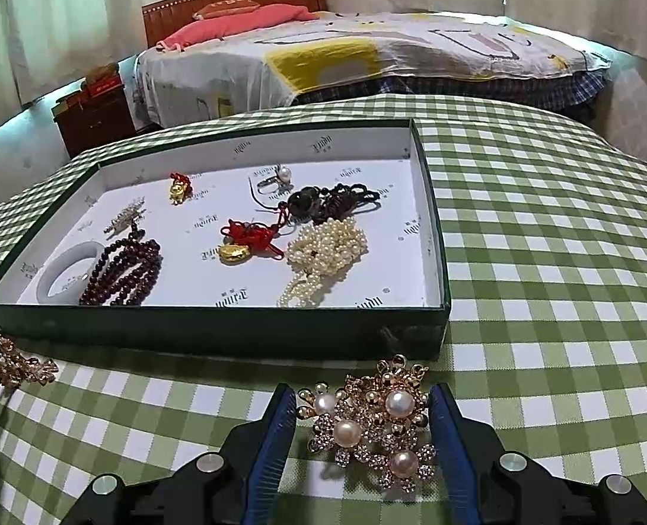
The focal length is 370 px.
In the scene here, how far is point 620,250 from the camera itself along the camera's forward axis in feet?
0.631

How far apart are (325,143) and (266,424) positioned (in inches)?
10.22

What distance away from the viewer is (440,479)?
0.366 feet

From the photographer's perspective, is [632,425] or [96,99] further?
[96,99]

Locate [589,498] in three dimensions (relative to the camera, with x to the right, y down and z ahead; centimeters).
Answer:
(5.9, 5.2, 5.3)

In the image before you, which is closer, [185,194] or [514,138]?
[185,194]

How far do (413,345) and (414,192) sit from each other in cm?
14.4

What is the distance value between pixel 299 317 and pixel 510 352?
97 millimetres

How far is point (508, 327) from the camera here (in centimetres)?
16.0

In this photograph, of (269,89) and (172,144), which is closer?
(172,144)

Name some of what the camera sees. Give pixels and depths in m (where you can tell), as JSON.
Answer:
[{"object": "box", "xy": [221, 330], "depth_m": 0.151}, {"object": "dark cord necklace", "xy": [334, 199]}, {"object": "gold pearl flower brooch", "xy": [372, 425], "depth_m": 0.115}, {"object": "pearl strand", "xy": [328, 253]}, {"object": "ring", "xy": [271, 179]}]

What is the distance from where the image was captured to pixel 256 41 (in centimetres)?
79.7

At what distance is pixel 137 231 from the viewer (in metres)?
0.256

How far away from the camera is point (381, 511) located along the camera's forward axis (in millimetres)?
106

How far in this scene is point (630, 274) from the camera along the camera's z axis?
0.574 ft

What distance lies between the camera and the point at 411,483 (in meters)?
0.108

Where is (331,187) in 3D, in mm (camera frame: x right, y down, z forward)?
(5, -57, 274)

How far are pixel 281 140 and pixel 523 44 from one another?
113.5 centimetres
